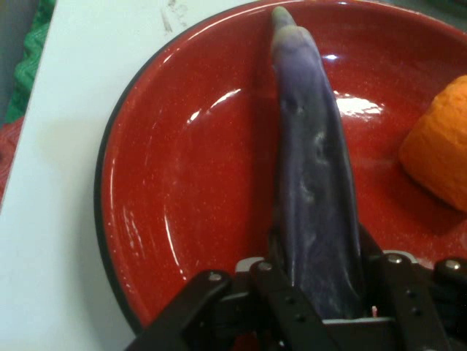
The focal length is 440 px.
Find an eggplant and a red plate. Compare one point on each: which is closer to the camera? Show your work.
Eggplant: at (315, 175), depth ≈ 19.1 cm
Red plate: at (176, 197), depth ≈ 22.2 cm
Compare the depths: 19.1 < 22.2
Answer: eggplant
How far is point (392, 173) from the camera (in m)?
0.243
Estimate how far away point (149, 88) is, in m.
0.226
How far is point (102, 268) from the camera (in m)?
0.205
